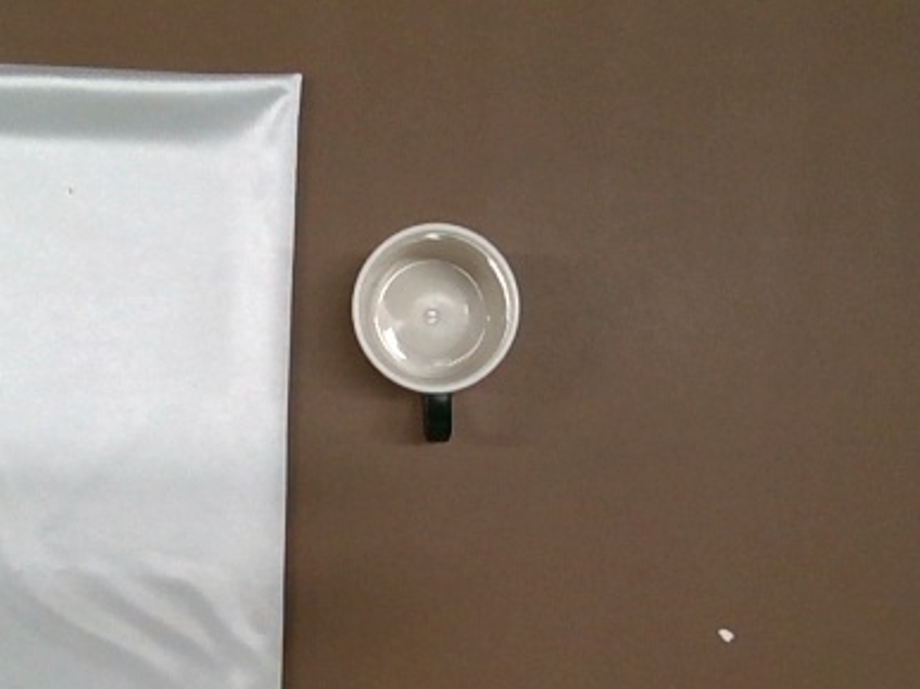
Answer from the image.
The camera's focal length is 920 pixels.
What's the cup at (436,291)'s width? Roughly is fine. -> about 0.10 metres
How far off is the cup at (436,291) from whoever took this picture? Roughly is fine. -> about 0.60 metres
